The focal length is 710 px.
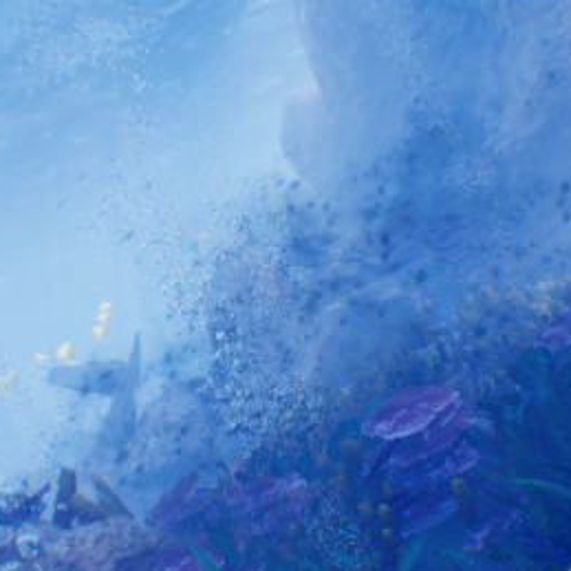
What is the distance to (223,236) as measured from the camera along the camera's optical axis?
52466mm

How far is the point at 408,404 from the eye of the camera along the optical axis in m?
6.85

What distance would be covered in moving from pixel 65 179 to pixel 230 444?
2338 centimetres

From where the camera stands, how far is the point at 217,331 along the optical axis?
19.3 meters

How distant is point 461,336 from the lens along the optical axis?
11690 mm

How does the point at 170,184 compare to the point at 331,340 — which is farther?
the point at 170,184

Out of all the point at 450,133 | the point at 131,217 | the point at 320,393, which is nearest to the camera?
the point at 320,393

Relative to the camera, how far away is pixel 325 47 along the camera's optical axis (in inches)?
714

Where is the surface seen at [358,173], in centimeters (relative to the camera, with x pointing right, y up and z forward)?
(202, 325, 2079)

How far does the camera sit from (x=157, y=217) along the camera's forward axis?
2035 inches

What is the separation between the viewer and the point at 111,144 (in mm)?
33932

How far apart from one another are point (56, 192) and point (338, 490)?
33.6m

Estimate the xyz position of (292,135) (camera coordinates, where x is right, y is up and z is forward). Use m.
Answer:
(0.11, 4.59, 21.86)

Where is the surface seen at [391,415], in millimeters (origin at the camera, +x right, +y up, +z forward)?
(969, -1232, 6727)

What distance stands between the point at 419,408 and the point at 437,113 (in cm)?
1113

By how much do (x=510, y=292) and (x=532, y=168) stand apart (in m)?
3.72

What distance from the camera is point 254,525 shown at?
7.09 metres

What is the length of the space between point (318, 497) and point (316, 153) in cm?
1554

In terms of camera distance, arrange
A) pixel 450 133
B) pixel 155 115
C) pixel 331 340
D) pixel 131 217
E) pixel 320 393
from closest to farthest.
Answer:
pixel 320 393 < pixel 331 340 < pixel 450 133 < pixel 155 115 < pixel 131 217

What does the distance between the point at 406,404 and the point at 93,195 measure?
39.0 m

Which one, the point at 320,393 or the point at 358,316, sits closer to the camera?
the point at 320,393

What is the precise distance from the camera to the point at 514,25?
13.5m
